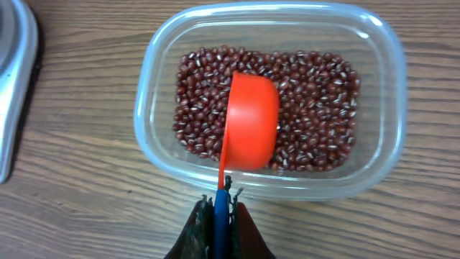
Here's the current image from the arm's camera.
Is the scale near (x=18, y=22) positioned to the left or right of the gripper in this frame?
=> left
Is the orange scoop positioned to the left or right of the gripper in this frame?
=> right
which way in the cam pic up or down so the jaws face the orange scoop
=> up
